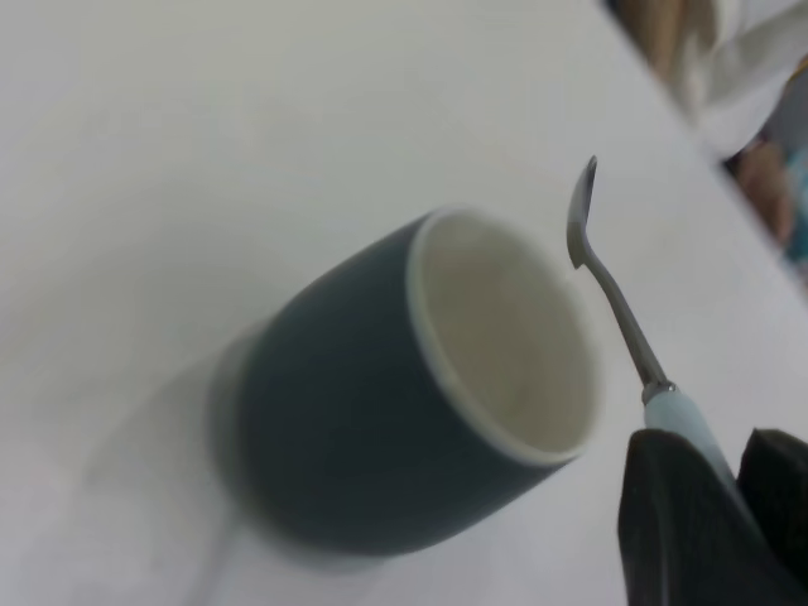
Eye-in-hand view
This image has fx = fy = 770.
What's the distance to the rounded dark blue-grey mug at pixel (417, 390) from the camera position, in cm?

approx. 20.4 centimetres

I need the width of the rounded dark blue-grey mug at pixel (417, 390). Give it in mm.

approx. 118 millimetres

